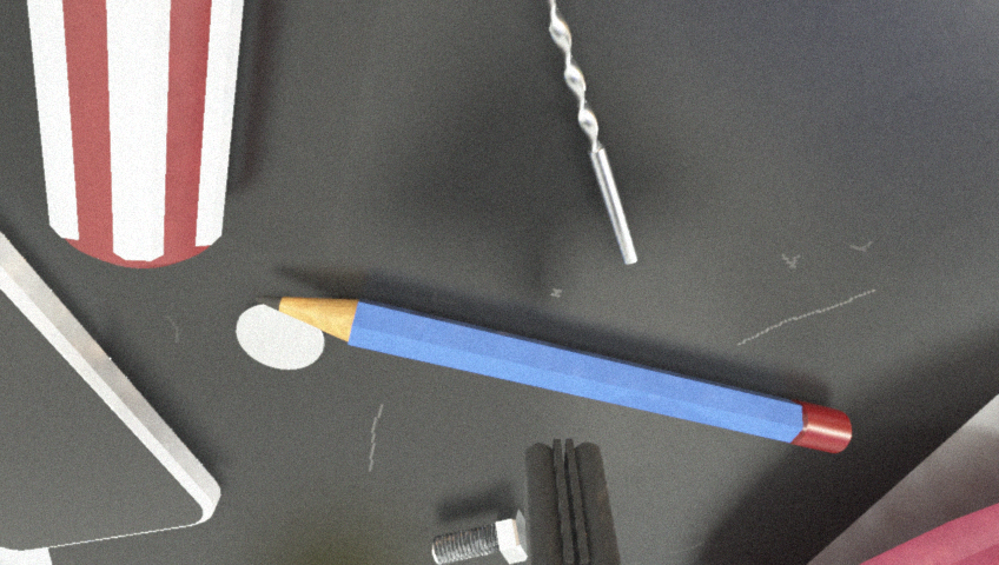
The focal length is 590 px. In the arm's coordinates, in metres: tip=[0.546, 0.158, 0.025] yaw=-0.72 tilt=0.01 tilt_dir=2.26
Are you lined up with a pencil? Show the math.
Pencil: pixel (568, 370)
Spot straight below the gripper: (551, 389)
Gap right in the image ≈ 0.004 m
Gap up in the image ≈ 0.005 m
Image right, in the arm's axes = (cos(yaw), sin(yaw)) = (cos(-0.72), sin(-0.72)) = (0.752, -0.659)
Image up, in the arm's axes = (-sin(yaw), cos(yaw)) = (0.659, 0.752)
Move = gap right · image right + gap up · image up = 0.004 · (0.752, -0.659) + 0.005 · (0.659, 0.752) = (0.006, 0.001) m
Goal = tip + move = (0.546, 0.158) + (0.006, 0.001) = (0.552, 0.159) m
Length of the move = √(0.006² + 0.001²) = 0.006 m
Lined up (within 0.02 m)? 0.006 < 0.02, so yes
